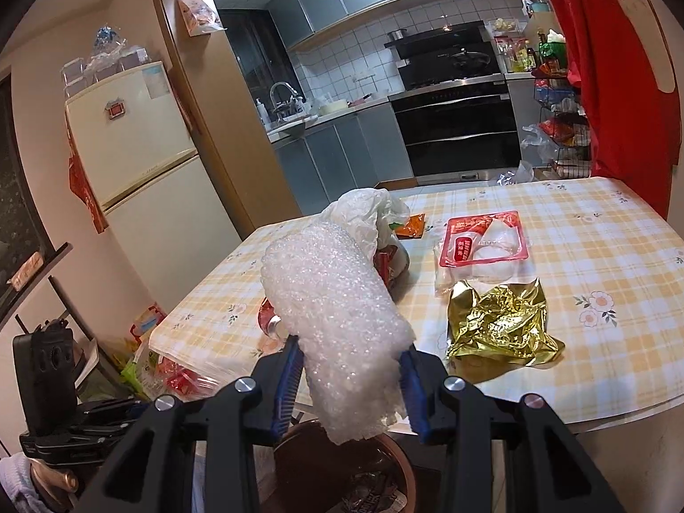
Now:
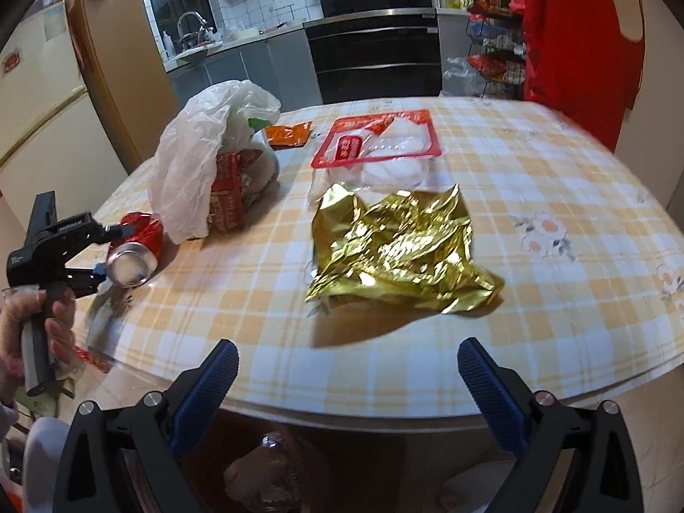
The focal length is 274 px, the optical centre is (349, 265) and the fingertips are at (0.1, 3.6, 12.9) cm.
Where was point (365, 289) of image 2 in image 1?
[480, 351]
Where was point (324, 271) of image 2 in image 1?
[456, 341]
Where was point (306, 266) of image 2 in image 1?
[439, 337]
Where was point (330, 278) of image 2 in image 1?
[459, 345]
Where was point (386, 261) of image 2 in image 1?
[492, 334]
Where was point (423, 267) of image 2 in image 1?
[515, 337]
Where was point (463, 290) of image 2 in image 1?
[539, 351]
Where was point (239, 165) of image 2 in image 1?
[387, 261]
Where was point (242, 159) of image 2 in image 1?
[388, 255]
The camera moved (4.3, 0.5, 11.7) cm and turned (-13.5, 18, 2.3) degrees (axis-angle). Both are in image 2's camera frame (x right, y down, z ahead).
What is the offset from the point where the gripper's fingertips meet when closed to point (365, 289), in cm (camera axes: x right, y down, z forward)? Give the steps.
In image 1: (480, 351)
Lens distortion: too large to triangulate
Depth by eye ≈ 18.2 cm
Right of the camera = (x - centre x) * depth / focal length = (365 - 349) * 18.2 / 274 = 1.1 cm
Down from the camera = (y - centre y) * depth / focal length = (289 - 265) * 18.2 / 274 = 1.6 cm
Offset = (right, down, depth) - fingertips = (1.1, 1.6, 18.2) - (0.1, 3.6, 12.9) = (1.0, -2.0, 5.3) cm
Between the fingers? no
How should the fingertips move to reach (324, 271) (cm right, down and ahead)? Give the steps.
In image 1: (456, 341)
Lens distortion: too large to triangulate
Depth by eye ≈ 18.5 cm
Right of the camera = (x - centre x) * depth / focal length = (324 - 349) * 18.5 / 274 = -1.7 cm
Down from the camera = (y - centre y) * depth / focal length = (271 - 265) * 18.5 / 274 = 0.4 cm
Offset = (right, down, depth) - fingertips = (-1.7, 0.4, 18.5) - (0.1, 3.6, 12.9) = (-1.8, -3.2, 5.6) cm
Between the fingers? no
